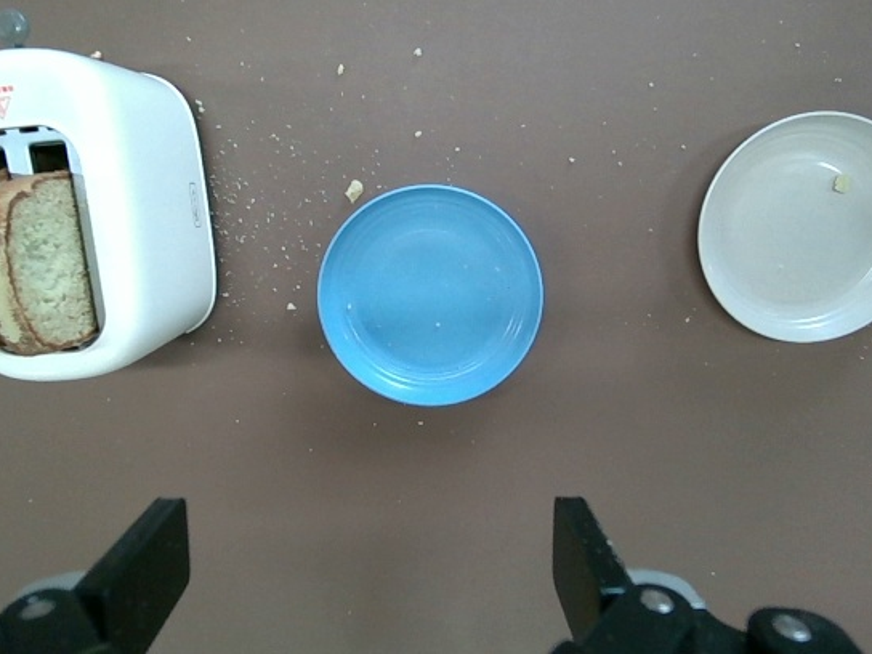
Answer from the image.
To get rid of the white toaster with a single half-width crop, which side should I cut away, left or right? left
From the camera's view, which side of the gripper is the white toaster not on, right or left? right
